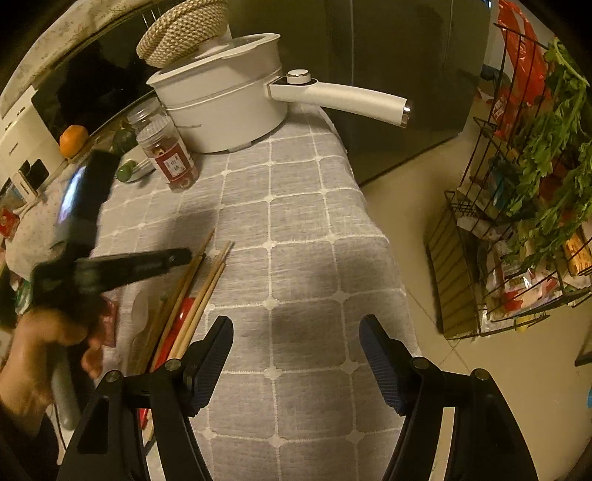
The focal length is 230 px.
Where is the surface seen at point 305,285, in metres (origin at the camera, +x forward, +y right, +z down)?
(0.231, 0.008, 0.026)

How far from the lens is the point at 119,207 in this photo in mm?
332

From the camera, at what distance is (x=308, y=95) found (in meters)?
0.251

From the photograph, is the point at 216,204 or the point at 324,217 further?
the point at 216,204

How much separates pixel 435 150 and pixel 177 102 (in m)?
0.959

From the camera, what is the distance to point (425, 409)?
4.9 centimetres

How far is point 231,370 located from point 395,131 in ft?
2.289

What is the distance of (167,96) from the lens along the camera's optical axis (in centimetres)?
22.9

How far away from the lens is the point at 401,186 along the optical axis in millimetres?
677

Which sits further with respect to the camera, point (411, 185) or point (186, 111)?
point (411, 185)

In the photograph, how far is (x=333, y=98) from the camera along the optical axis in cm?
24.1

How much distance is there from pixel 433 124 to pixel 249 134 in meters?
0.684

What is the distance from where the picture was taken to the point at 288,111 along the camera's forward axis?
1.274 feet

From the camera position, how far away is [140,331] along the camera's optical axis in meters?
0.217

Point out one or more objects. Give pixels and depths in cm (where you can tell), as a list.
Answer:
- red-labelled jar (170,157): 26.4 cm
- white pot (222,107): 26.2 cm
- red spoon (183,316): 22.4 cm
- wire rack (518,229)
- pale spoon (141,307): 22.3 cm
- long handle (344,98): 23.5 cm

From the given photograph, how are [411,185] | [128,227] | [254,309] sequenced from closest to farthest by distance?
[254,309] → [128,227] → [411,185]

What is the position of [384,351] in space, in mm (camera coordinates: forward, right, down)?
(80, 34, 36)
